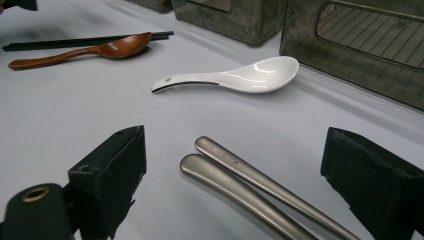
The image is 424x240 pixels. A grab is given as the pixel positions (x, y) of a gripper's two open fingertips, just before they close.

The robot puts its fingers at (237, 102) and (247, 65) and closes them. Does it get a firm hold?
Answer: Yes

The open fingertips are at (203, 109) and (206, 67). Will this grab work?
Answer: Yes

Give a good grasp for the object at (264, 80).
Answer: [[229, 111], [244, 60]]

